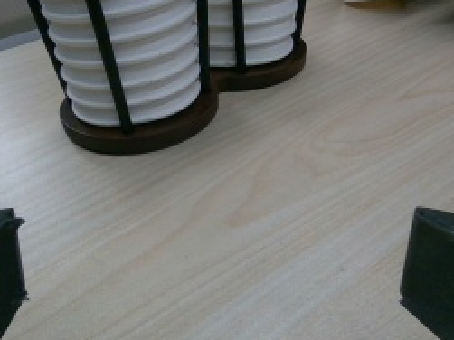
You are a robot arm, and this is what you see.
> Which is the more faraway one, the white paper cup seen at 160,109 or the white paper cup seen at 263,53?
The white paper cup seen at 263,53
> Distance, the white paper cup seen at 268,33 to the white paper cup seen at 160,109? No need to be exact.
About 0.10 m
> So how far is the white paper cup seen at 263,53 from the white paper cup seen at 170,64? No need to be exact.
About 0.09 m
